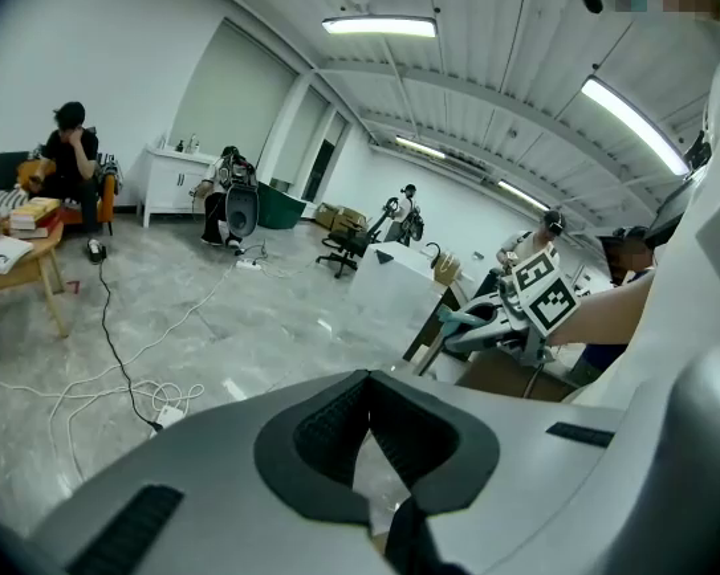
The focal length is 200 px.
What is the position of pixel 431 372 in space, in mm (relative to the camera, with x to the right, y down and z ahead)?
(546, 665, 1441)

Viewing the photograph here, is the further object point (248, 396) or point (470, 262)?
point (470, 262)

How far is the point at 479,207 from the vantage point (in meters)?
4.225

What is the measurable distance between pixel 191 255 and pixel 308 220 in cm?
336.2

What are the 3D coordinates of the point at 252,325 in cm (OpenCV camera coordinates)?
(-68.2, 24.7, 118.8)

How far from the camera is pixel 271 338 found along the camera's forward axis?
117.2 centimetres

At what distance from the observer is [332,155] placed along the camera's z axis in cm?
415.9

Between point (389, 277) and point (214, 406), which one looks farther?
point (389, 277)

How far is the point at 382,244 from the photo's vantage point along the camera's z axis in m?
2.308

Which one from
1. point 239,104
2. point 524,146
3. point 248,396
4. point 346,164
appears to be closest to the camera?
point 248,396

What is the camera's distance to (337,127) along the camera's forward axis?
3721 millimetres

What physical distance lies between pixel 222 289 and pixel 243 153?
2460 mm

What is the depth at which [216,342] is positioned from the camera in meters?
0.956

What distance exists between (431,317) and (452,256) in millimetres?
3498

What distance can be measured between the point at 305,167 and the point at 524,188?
4.717 m

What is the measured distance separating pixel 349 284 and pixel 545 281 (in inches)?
86.53

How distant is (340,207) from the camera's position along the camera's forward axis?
446.1cm

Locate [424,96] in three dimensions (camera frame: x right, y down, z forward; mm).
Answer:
(1004, -2961, 2246)

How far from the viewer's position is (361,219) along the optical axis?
4257 millimetres

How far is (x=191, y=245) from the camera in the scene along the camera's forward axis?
1560 mm

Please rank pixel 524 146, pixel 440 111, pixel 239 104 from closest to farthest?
pixel 239 104 → pixel 524 146 → pixel 440 111

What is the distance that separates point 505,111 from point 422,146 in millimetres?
2386

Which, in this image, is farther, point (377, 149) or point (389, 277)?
point (377, 149)
